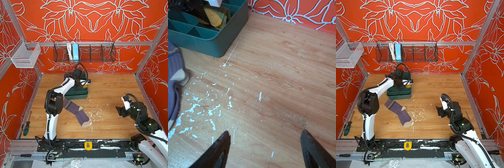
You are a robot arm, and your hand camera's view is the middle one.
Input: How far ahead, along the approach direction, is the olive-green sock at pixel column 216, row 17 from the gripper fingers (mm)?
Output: 294 mm
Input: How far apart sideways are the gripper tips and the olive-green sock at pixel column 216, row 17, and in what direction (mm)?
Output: Left: 155 mm
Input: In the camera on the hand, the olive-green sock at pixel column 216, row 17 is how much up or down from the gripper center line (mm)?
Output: Up: 122 mm
